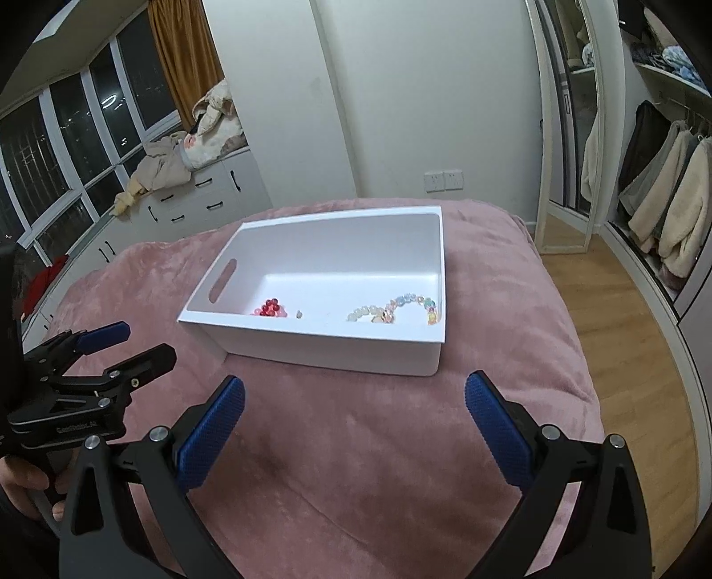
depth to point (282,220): 360 mm
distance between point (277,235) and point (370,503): 348 mm
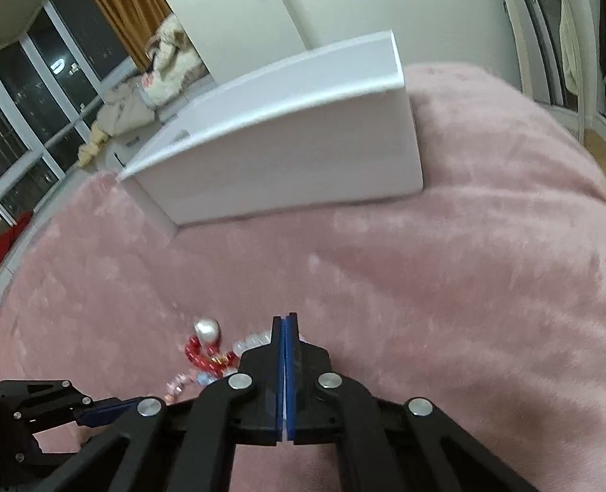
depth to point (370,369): 142 mm
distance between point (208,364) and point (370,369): 115 mm
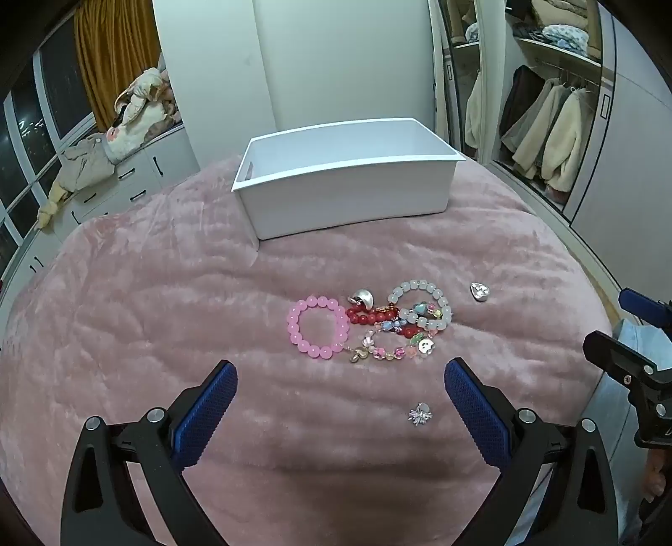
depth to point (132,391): 223 mm
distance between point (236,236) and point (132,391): 266 mm
